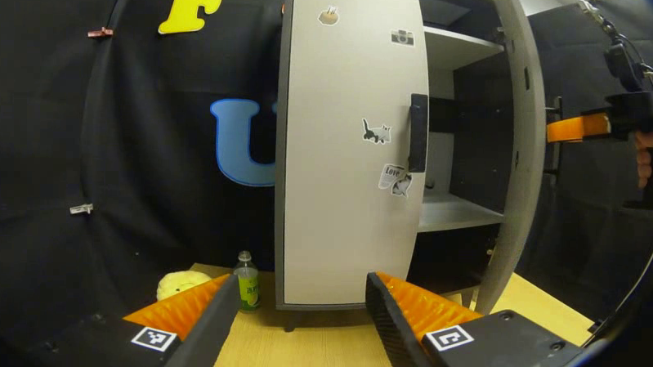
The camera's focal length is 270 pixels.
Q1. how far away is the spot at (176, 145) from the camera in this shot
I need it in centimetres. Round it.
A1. 75cm

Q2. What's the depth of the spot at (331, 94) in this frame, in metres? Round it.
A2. 0.41m

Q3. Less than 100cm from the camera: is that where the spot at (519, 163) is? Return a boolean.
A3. true

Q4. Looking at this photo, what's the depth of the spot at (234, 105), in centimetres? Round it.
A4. 75cm

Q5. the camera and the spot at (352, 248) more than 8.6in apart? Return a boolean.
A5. true

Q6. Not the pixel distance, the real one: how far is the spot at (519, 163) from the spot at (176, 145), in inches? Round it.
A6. 38in

